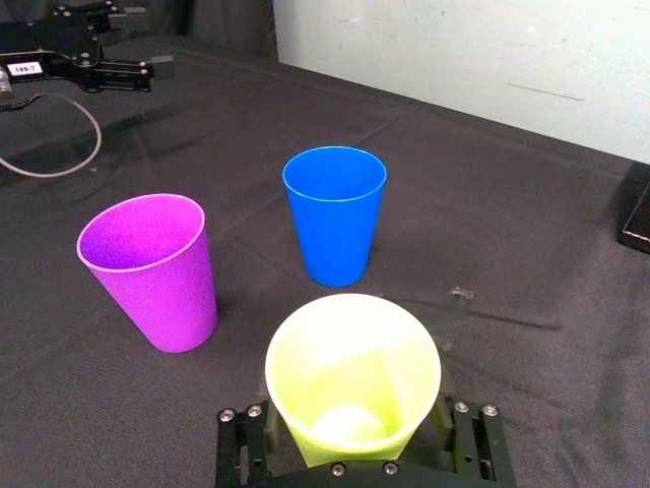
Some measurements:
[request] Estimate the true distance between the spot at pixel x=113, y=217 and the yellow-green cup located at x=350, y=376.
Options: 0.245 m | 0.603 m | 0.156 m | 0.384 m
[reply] 0.156 m
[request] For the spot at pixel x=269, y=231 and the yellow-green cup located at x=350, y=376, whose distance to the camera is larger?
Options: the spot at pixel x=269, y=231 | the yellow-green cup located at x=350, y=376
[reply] the spot at pixel x=269, y=231
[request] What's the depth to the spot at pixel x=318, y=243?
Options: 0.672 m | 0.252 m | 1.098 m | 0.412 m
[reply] 0.252 m
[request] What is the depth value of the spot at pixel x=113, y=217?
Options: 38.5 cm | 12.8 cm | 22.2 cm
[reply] 22.2 cm
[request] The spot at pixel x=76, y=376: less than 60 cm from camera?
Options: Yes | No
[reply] Yes
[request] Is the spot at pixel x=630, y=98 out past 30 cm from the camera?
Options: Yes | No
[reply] Yes
